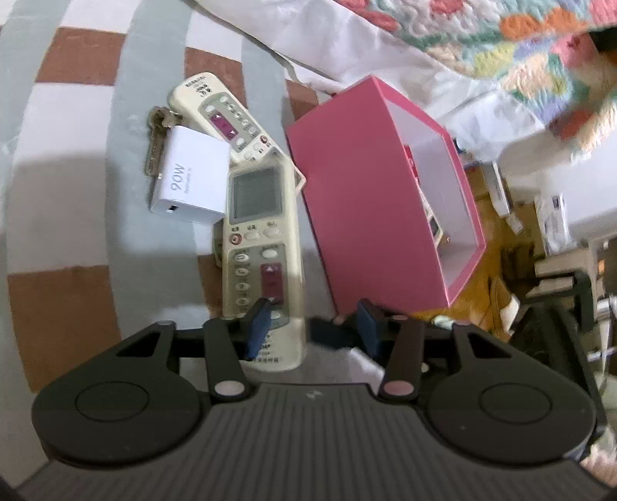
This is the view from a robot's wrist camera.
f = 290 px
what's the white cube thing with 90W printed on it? a power adapter
What's the as-the-crow-flies distance from the open pink box @ (370,200) to the cream remote @ (262,239)? Approximately 10 cm.
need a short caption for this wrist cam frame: Gripper over cream remotes next to an open pink box on a checked cloth.
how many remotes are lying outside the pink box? two
How far is the open pink box @ (370,200) from where the picture was taken? Approximately 23 cm.
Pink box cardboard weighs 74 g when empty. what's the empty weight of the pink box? The pink box weighs 74 g empty.
Camera-wise, the cream remote @ (262,239) or the spot at (419,272), which is closer? The cream remote @ (262,239).
